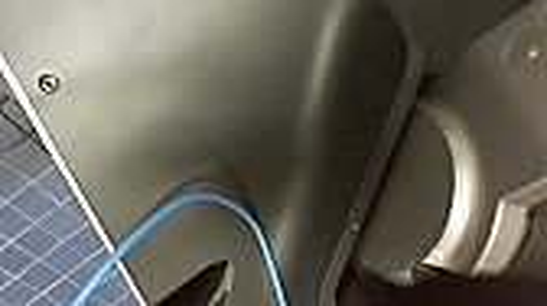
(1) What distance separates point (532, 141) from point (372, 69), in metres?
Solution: 0.081 m
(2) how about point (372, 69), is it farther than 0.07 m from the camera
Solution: yes
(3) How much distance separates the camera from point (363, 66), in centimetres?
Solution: 16.7 cm
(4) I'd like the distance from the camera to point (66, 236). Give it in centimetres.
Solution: 49.5 cm
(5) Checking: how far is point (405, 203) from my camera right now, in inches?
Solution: 6.1 in
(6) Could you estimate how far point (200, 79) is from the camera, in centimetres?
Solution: 16.5 cm
